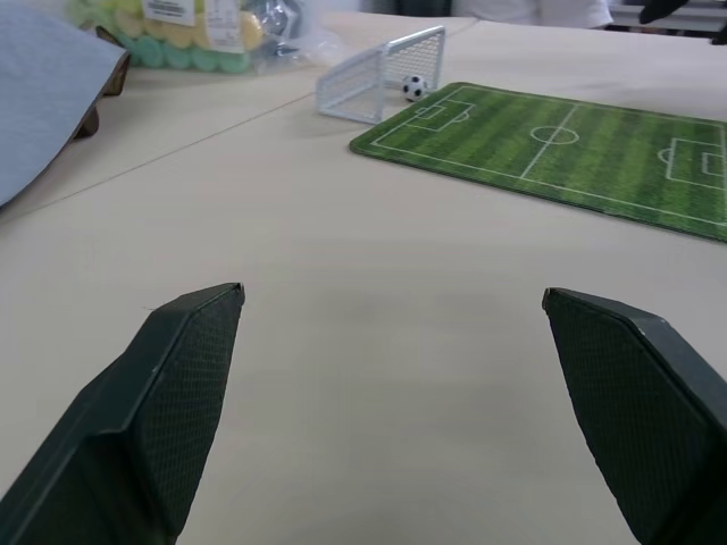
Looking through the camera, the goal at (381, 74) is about 305 mm away.
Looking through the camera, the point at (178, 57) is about 455 mm away.
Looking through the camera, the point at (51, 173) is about 274 mm away.
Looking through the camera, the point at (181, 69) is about 469 mm away.
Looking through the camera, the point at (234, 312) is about 96 mm away.
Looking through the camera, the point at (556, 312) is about 97 mm away.
